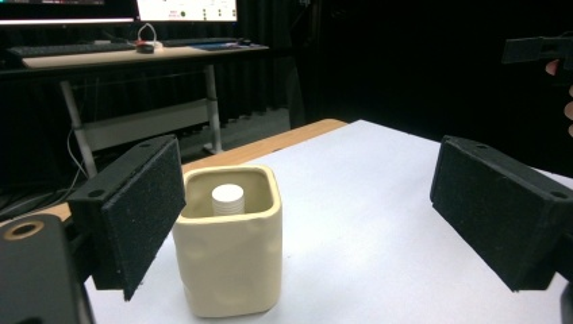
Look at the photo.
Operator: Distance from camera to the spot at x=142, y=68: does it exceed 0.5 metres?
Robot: Yes.
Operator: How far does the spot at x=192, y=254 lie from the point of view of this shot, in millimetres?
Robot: 212 millimetres.
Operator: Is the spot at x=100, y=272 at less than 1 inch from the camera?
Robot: No.
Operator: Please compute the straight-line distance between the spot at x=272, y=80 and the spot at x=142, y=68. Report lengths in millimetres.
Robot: 1772 millimetres.
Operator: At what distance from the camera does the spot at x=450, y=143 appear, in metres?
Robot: 0.08 metres.
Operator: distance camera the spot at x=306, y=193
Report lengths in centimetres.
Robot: 43 centimetres.
